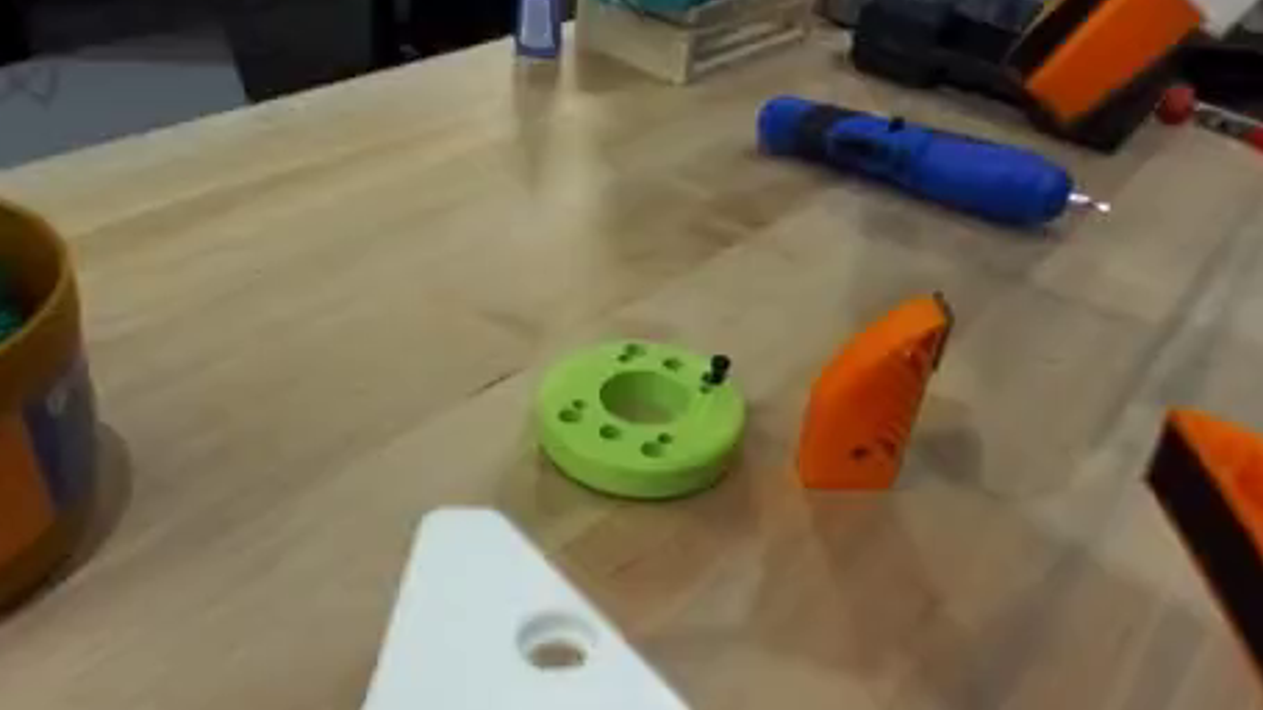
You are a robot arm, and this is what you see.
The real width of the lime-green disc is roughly 9cm.
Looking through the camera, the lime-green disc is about 45cm away.
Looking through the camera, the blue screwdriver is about 63cm away.
